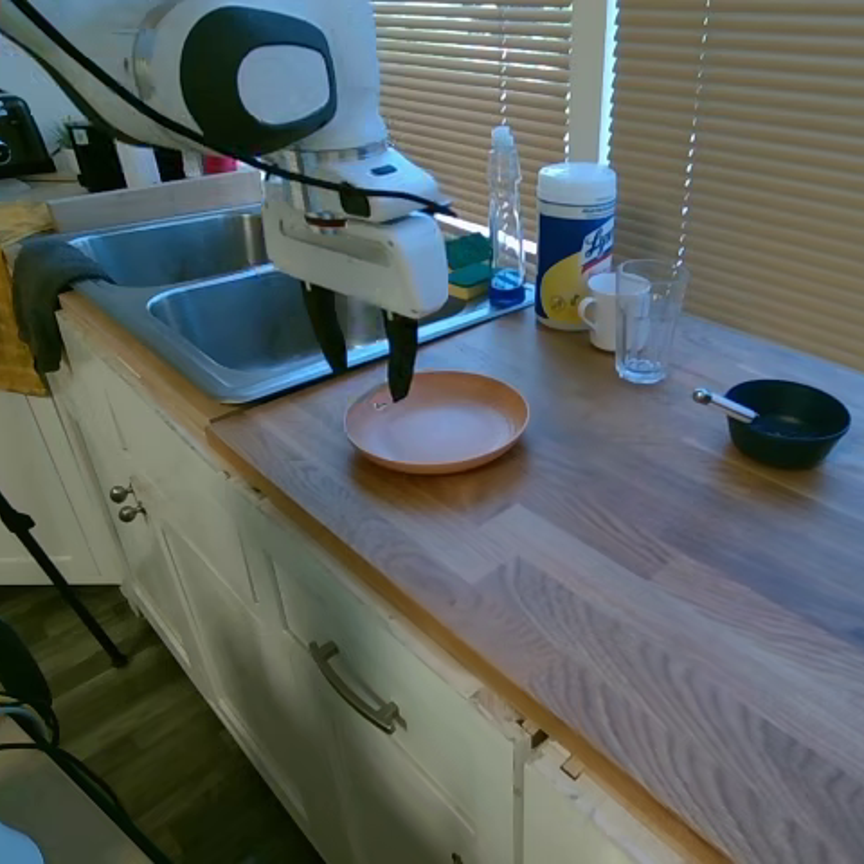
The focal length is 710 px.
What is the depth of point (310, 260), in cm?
61.5
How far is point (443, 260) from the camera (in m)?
0.556
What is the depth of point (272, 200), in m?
0.611
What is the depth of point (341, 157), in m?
0.523
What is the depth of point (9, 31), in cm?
43.0
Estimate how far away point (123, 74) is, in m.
0.444
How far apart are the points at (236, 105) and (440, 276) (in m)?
0.185
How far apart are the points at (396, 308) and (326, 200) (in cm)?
9.8
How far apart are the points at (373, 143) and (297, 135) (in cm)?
8.0
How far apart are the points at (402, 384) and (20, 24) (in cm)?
35.1
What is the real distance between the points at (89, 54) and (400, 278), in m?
0.241
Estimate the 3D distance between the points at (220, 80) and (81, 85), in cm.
12.4
